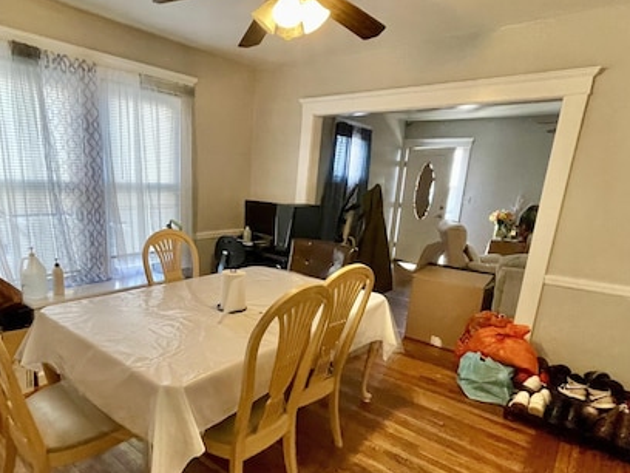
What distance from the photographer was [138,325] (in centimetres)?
151

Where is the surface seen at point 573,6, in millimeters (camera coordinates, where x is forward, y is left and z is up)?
(2741, -1422, 1276)

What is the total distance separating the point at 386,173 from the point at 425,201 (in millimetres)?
805

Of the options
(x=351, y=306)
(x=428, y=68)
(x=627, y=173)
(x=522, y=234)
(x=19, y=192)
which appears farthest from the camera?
(x=522, y=234)

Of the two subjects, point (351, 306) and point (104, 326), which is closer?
point (104, 326)

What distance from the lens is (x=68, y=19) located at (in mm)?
2508

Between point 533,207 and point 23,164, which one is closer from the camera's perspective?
point 23,164

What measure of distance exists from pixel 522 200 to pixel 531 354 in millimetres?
3847

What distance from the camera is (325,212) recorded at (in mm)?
4320

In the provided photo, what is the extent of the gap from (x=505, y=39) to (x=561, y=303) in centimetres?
178

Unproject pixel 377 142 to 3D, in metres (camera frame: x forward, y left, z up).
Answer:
(6.03, -0.79, 1.26)

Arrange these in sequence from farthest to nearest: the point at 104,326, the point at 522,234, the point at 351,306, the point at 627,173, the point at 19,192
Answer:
the point at 522,234
the point at 627,173
the point at 19,192
the point at 351,306
the point at 104,326

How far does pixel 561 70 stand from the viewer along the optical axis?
2.85m

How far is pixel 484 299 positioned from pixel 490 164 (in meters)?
3.50

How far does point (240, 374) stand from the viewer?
4.35ft

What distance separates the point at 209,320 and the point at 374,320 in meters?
1.00

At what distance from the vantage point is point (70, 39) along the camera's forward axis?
2.52 m

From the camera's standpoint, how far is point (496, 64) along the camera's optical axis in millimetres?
3064

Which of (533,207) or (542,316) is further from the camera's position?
(533,207)

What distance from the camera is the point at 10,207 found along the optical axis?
2228 millimetres

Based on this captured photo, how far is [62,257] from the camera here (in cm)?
253

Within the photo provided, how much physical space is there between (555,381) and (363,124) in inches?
149

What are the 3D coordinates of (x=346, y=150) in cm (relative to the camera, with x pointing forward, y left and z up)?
(503, -31, 98)
